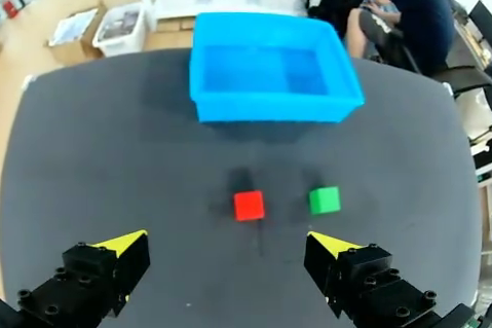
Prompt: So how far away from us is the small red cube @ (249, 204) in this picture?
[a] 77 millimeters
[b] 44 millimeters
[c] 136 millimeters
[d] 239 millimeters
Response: d

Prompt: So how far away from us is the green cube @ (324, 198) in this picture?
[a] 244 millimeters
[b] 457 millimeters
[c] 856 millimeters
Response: a

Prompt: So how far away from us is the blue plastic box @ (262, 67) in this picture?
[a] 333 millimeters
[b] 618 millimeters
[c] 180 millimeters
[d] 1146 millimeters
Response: a

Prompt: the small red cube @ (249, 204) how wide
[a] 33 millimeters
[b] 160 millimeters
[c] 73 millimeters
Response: a

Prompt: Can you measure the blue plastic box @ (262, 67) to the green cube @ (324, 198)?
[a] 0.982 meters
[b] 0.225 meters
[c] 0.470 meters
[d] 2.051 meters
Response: b

